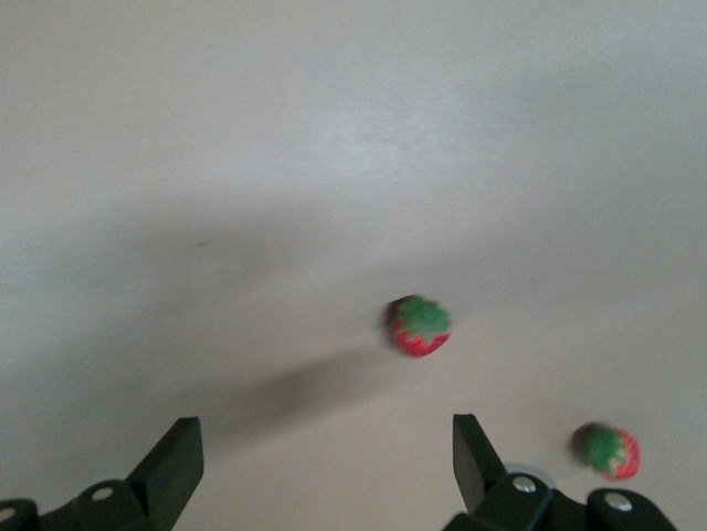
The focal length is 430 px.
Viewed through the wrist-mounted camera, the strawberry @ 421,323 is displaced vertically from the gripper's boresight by 2.2 cm up.
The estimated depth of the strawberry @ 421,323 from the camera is 22.9 cm.
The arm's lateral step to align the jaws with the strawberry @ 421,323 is 4.6 cm right.
